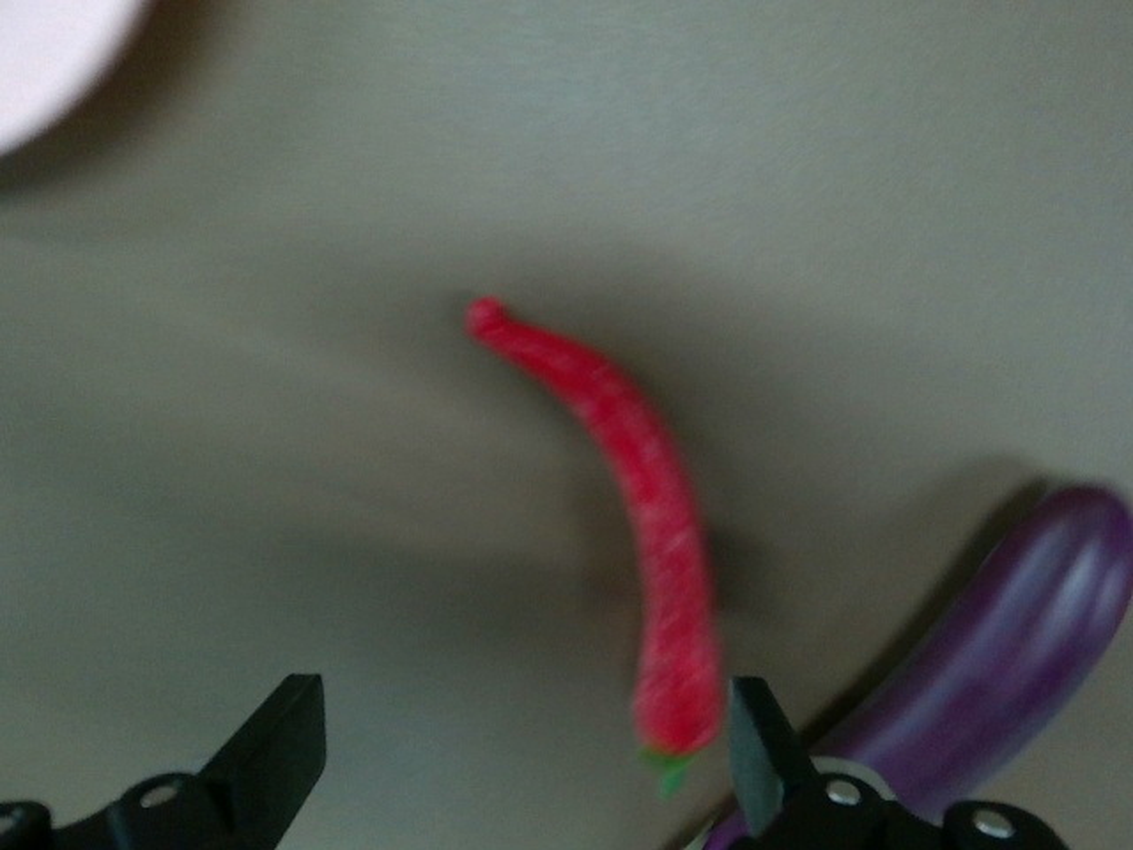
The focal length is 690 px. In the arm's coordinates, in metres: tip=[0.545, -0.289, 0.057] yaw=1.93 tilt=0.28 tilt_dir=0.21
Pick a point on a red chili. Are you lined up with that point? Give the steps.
Red chili: at (678, 698)
Where the gripper would land: (548, 553)
Gap right in the image ~ 0.042 m
Gap up in the image ~ -0.038 m
Image right, in the arm's axes = (cos(yaw), sin(yaw)) = (cos(1.93), sin(1.93)) = (-0.352, 0.936)
Image up, in the arm's axes = (-sin(yaw), cos(yaw)) = (-0.936, -0.352)
Move = gap right * image right + gap up * image up = 0.042 * (-0.352, 0.936) + (-0.038) * (-0.936, -0.352) = (0.021, 0.053) m
New position = tip + move = (0.545, -0.289) + (0.021, 0.053) = (0.566, -0.236) m
Distance to move = sqrt(0.021**2 + 0.053**2) = 0.057 m
Lined up (within 0.02 m)? 0.057 >= 0.02, so no
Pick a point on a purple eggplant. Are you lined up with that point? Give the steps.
Purple eggplant: at (1020, 638)
Where the gripper would land: (548, 553)
Gap right in the image ~ 0.137 m
Gap up in the image ~ -0.009 m
Image right, in the arm's axes = (cos(yaw), sin(yaw)) = (cos(1.93), sin(1.93)) = (-0.352, 0.936)
Image up, in the arm's axes = (-sin(yaw), cos(yaw)) = (-0.936, -0.352)
Move = gap right * image right + gap up * image up = 0.137 * (-0.352, 0.936) + (-0.009) * (-0.936, -0.352) = (-0.040, 0.131) m
New position = tip + move = (0.545, -0.289) + (-0.040, 0.131) = (0.505, -0.158) m
Distance to move = sqrt((-0.040)**2 + 0.131**2) = 0.137 m
Lined up (within 0.02 m)? 0.137 >= 0.02, so no
